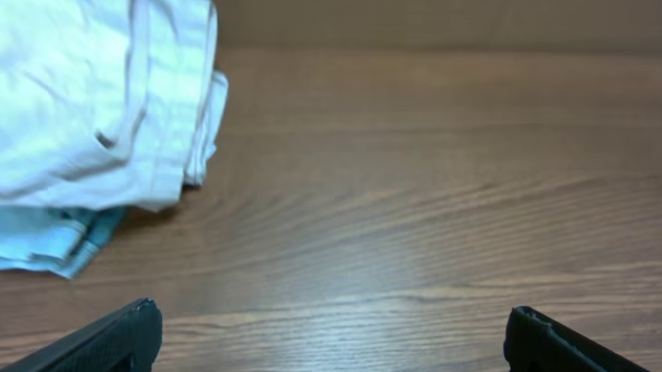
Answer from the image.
Along the viewing direction, how far away is the spot at (497, 103)? -> About 0.538 metres
Along the viewing direction, how far away is the spot at (475, 68)? -> About 0.572 metres
Along the viewing direction, how far away is the spot at (564, 204)? -> About 0.456 metres
Along the viewing direction, how far away is the spot at (408, 288)? -> About 0.370 metres
Along the viewing direction, how far away is the spot at (432, 254)? -> About 0.394 metres
Along the viewing direction, how far away is the spot at (253, 288)? -> About 0.349 metres
